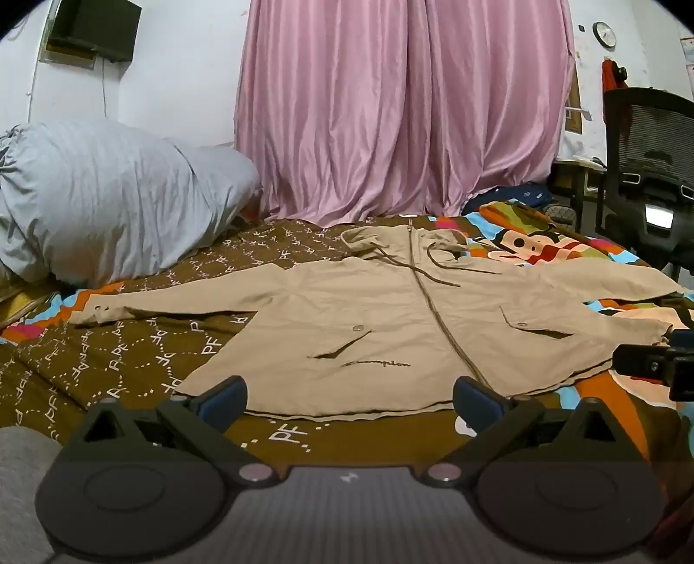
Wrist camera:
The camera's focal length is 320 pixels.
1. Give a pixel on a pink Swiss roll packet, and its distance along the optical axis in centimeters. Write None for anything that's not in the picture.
None
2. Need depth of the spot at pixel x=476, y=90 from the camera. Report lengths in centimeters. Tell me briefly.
Depth: 124.4 centimeters.
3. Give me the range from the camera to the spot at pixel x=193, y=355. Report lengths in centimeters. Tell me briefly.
Roughly 39.2 centimeters from the viewpoint.
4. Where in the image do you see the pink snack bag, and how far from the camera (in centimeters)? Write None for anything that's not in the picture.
None
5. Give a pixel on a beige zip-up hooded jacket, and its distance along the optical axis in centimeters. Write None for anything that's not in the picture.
x=382, y=313, 50.8 centimeters
